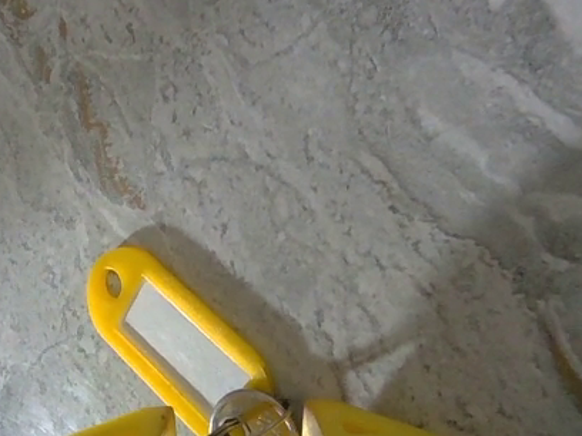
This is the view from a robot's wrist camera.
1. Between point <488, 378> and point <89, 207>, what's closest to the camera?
point <488, 378>
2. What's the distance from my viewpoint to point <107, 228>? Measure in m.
roughly 0.117 m
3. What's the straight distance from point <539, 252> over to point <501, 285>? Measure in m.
roughly 0.007 m
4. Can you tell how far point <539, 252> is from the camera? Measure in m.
roughly 0.085 m
